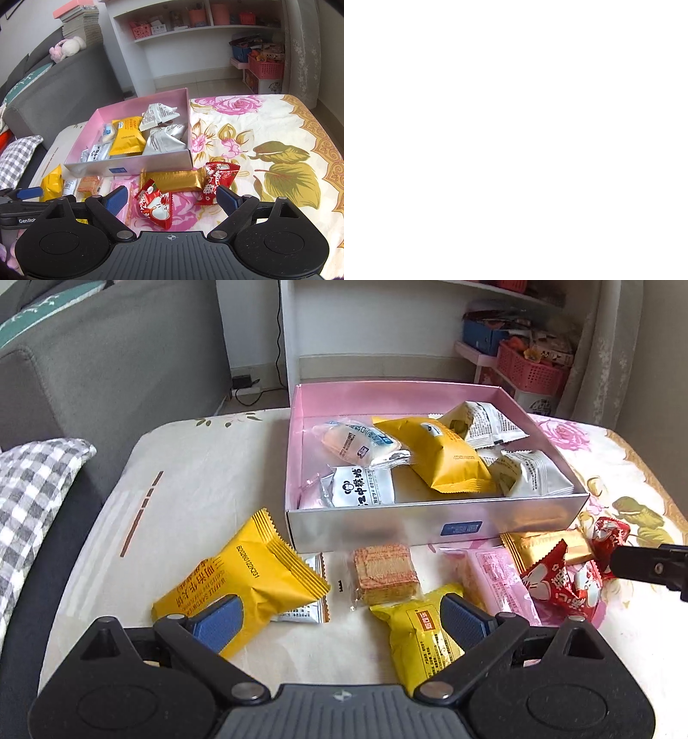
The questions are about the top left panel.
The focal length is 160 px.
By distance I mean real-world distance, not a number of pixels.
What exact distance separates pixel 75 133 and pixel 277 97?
58.7cm

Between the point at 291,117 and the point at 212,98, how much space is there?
0.20 m

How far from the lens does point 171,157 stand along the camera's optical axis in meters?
0.23

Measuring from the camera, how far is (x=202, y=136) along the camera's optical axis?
298mm

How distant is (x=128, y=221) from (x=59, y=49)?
3.072ft

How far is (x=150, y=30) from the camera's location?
78.9 cm

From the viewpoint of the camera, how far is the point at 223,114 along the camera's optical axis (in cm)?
33.0

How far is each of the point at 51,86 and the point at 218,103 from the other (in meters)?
0.66

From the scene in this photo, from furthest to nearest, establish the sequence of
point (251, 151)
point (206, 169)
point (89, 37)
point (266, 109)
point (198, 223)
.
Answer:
point (89, 37) > point (266, 109) > point (251, 151) > point (206, 169) > point (198, 223)

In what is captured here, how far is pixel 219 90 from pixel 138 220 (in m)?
1.04

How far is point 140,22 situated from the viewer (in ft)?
2.39

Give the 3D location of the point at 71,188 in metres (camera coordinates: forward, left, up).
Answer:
(0.270, 0.204, -0.078)

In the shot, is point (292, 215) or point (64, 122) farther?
point (64, 122)

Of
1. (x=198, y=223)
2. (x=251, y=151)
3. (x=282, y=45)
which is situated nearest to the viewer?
(x=198, y=223)

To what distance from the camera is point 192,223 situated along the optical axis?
0.632ft

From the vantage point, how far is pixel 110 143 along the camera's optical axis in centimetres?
32.2

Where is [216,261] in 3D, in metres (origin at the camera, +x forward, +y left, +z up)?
(0.042, -0.015, -0.037)

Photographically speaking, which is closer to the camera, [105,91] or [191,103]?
[191,103]

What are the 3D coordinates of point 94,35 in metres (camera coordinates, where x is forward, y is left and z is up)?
(0.754, 0.508, 0.732)

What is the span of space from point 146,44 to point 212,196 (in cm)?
114.6

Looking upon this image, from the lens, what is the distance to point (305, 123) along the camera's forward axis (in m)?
0.26

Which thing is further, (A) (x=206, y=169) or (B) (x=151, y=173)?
(B) (x=151, y=173)

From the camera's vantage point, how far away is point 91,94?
2.600 ft
